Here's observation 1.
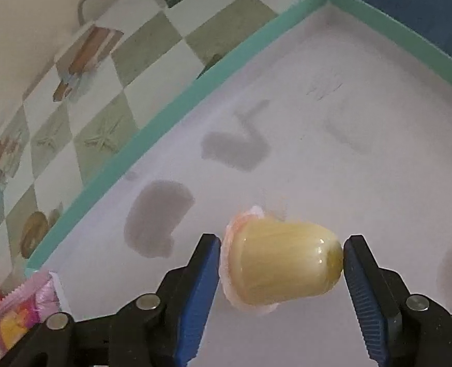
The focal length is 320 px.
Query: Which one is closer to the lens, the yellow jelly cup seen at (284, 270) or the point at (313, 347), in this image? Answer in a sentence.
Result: The yellow jelly cup seen at (284, 270) is closest.
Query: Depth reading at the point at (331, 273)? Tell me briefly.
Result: Maybe 10.9 cm.
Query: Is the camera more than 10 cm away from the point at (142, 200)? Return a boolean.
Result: True
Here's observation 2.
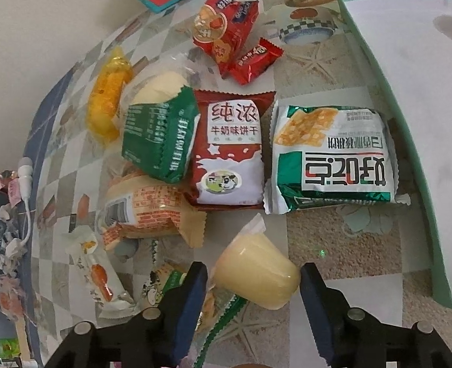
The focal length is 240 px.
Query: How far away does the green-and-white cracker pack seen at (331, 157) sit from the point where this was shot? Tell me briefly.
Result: Roughly 11.1 cm.
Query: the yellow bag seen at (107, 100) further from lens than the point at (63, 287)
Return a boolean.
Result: False
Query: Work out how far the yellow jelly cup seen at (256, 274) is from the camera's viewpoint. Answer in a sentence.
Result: It's roughly 10.3 cm from the lens.
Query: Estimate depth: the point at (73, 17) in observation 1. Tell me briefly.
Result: About 32.0 cm.
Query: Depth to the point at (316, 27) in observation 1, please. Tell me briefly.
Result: Roughly 18.3 cm from the viewpoint.
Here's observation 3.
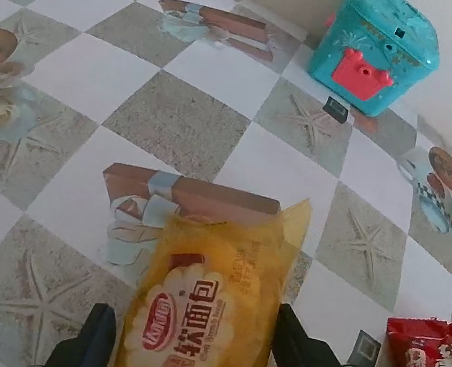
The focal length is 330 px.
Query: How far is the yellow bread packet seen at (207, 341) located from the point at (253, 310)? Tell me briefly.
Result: About 1.7 cm.
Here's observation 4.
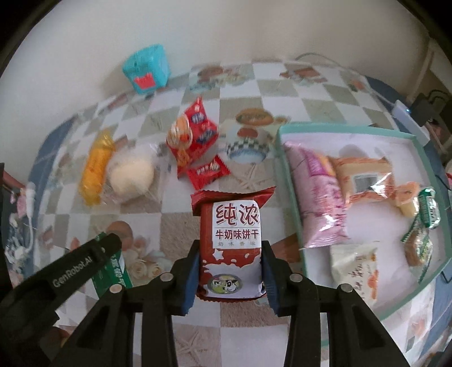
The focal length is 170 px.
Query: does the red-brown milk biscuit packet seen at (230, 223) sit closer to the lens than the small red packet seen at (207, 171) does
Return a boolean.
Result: True
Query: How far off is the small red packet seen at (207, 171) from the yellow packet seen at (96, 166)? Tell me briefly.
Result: About 14.8 cm, straight-line.
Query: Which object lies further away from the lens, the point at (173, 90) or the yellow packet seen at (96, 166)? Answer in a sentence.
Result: The point at (173, 90) is more distant.
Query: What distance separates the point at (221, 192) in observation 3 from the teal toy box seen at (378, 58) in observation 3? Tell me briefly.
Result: Estimated: 15.1 cm.
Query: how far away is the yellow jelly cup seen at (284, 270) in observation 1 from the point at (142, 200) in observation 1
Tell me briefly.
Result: Just about 12.5 cm.
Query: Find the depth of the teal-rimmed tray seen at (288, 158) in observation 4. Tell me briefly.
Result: Maybe 16.0 cm.
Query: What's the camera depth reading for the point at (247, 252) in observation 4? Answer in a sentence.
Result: Its depth is about 9.9 cm.
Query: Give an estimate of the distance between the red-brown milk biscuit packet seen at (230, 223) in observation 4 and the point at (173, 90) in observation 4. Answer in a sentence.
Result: I'd say 30.5 cm.
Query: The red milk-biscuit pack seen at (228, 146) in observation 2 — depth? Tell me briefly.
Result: Roughly 13.5 cm from the viewpoint.
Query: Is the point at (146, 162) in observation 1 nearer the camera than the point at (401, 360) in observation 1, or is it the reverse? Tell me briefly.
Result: Should be the point at (401, 360) in observation 1.
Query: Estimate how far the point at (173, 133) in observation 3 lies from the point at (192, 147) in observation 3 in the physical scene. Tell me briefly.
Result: 1.3 cm or so.
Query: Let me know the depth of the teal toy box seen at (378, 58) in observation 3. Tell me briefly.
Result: Somewhere near 20.4 cm.
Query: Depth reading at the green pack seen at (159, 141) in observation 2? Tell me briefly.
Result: 12.4 cm, roughly.
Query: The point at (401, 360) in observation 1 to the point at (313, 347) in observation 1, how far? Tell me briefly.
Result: About 8.7 cm, straight-line.
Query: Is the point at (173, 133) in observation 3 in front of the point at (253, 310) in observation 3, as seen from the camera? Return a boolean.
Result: False
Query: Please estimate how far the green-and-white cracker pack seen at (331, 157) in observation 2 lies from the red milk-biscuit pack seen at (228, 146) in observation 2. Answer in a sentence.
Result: They're about 5.6 cm apart.
